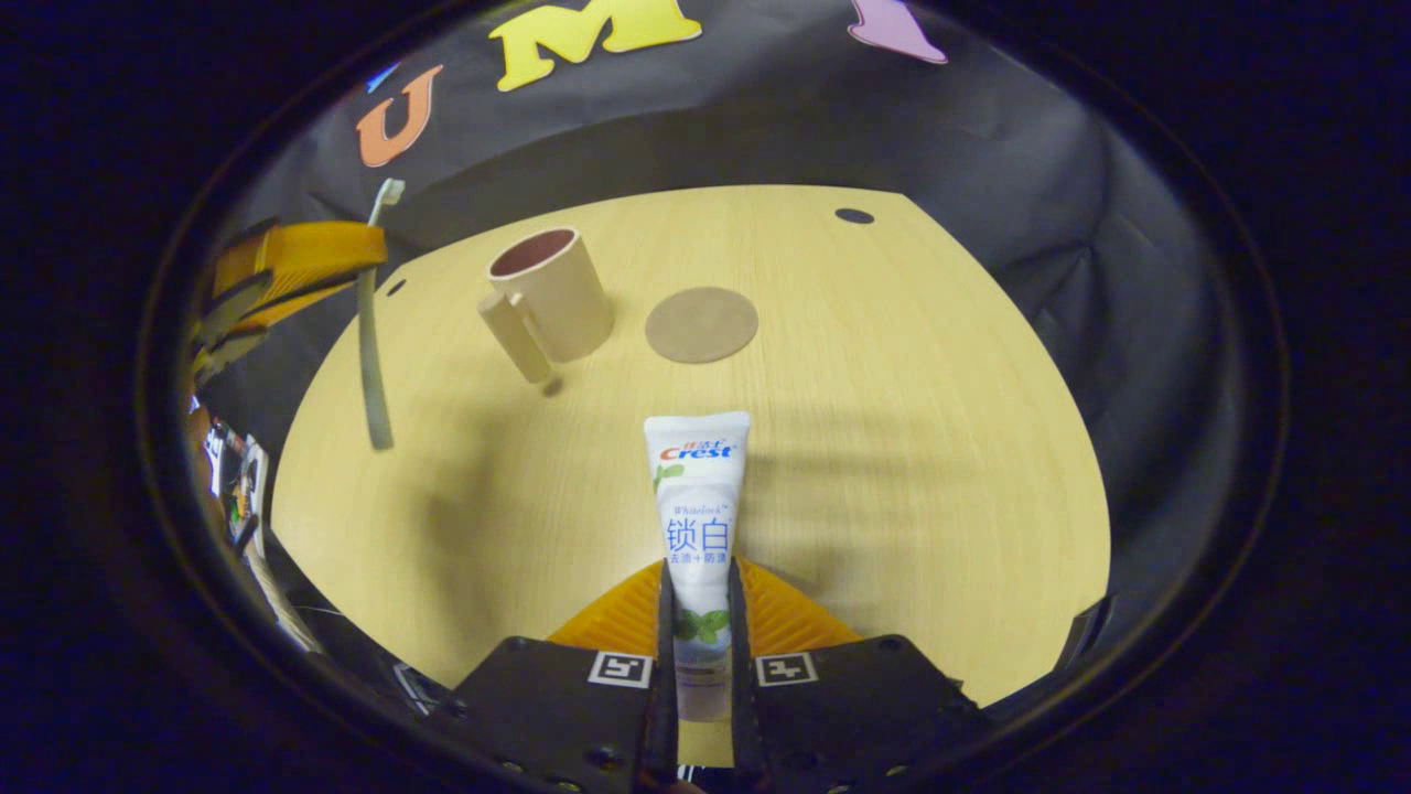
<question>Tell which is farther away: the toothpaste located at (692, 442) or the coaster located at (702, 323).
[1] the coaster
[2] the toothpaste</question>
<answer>1</answer>
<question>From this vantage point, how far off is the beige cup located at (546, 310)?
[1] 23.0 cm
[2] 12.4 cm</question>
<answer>1</answer>
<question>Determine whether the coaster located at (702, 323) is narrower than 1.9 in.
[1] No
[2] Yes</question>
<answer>1</answer>
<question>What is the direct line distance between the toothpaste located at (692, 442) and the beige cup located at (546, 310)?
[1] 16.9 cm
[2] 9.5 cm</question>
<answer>1</answer>
